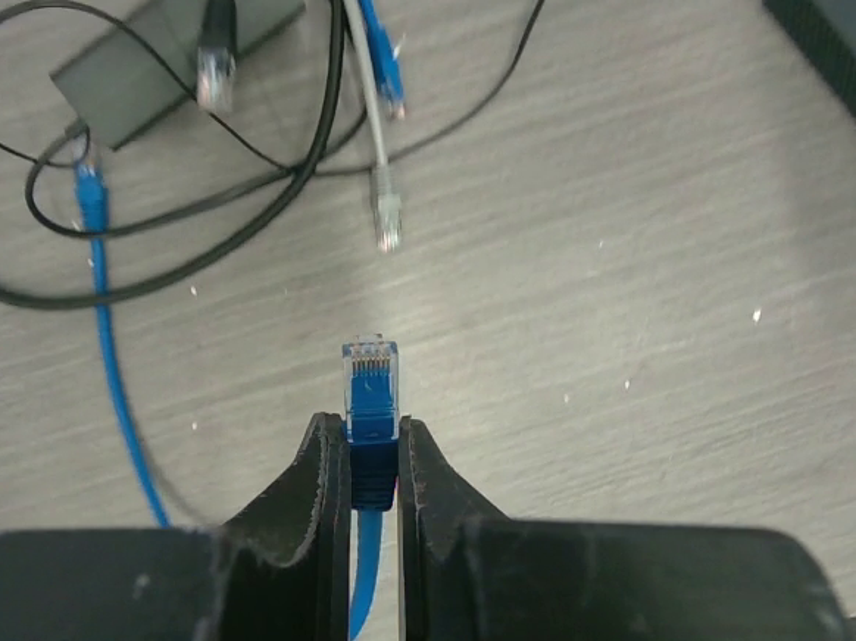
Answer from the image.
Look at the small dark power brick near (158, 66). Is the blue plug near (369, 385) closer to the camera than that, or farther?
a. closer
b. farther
a
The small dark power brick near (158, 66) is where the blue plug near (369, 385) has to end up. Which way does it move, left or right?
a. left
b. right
a
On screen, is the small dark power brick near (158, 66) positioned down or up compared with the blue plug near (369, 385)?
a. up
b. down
a
